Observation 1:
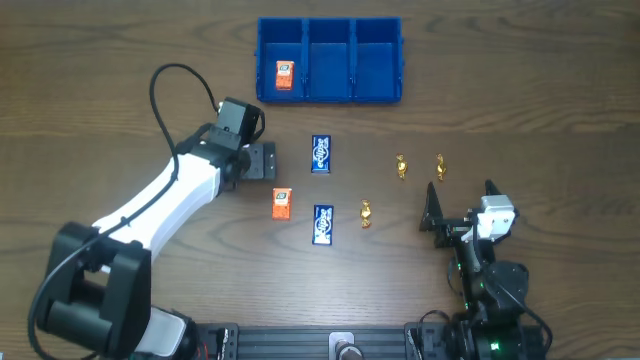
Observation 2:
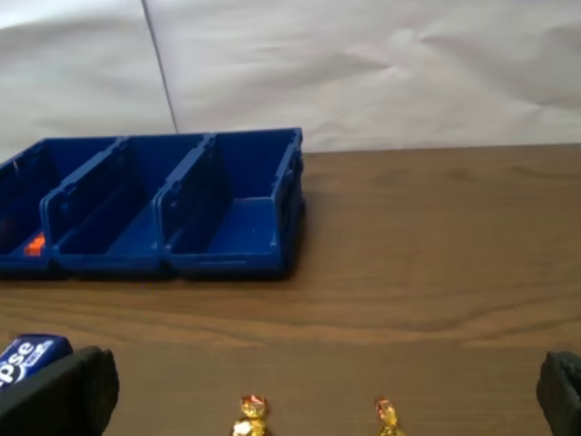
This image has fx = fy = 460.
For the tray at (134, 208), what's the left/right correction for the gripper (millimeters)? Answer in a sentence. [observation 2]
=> I need to move sideways to line up with the tray at (134, 208), and the move is 214mm to the left.
